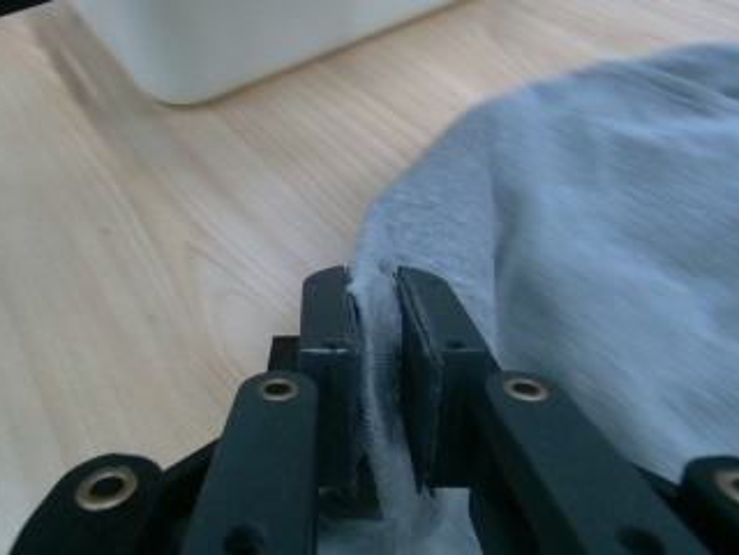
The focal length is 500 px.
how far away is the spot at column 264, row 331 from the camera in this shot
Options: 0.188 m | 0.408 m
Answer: 0.188 m
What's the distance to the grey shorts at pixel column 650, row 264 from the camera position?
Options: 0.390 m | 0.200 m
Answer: 0.200 m
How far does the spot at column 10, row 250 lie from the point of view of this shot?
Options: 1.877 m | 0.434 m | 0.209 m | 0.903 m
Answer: 0.209 m
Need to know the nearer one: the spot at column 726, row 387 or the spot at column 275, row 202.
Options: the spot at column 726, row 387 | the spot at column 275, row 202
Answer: the spot at column 726, row 387
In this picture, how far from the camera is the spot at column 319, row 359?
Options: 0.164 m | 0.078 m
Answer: 0.078 m
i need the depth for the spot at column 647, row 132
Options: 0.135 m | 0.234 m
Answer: 0.234 m
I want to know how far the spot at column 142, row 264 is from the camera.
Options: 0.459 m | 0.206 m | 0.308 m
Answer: 0.206 m
